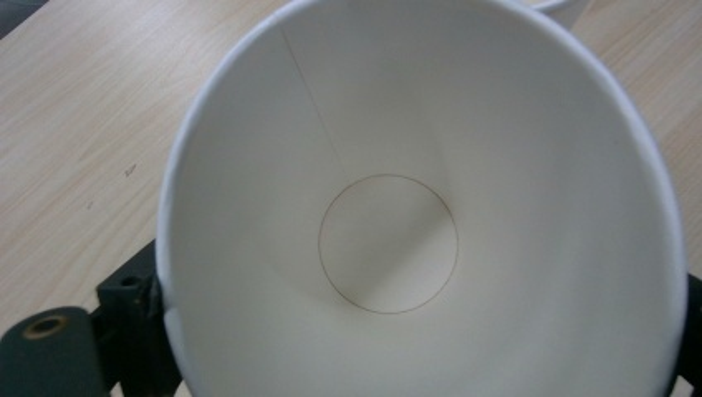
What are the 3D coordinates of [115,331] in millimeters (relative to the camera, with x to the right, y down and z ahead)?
(-40, 23, 61)

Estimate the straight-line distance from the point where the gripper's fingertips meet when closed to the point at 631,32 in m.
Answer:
0.178

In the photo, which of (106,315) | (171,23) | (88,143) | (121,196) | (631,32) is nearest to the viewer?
(106,315)

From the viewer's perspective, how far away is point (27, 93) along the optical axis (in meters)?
0.278

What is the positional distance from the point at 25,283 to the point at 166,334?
0.226m

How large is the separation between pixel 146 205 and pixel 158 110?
0.069 meters

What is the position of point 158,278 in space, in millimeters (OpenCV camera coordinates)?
(-35, 15, 65)

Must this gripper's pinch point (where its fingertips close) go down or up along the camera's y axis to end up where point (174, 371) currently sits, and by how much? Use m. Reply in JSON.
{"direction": "down", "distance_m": 0.026}

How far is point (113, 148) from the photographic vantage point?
23.9 centimetres

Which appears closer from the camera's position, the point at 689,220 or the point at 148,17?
the point at 689,220

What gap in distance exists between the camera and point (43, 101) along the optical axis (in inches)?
10.64

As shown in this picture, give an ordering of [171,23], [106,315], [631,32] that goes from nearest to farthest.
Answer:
[106,315] < [631,32] < [171,23]

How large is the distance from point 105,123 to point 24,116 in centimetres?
7.9

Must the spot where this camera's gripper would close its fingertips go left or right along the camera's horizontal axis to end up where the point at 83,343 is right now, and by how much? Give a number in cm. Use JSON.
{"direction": "left", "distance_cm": 5.1}

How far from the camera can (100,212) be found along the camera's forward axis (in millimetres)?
224

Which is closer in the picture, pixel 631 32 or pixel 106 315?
pixel 106 315

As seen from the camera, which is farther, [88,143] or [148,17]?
[148,17]

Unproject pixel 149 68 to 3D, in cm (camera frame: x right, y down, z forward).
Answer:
(-14.3, -9.3, 25.6)

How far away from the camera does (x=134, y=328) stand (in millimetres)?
62

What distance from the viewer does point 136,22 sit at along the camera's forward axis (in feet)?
0.908

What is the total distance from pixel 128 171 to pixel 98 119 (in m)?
0.056

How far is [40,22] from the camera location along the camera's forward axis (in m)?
0.305

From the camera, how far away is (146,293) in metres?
0.063

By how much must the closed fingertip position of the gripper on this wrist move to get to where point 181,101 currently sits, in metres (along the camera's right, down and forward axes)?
(-0.123, -0.071, 0.126)

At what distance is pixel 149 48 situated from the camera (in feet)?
0.863

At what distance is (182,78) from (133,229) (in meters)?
0.107
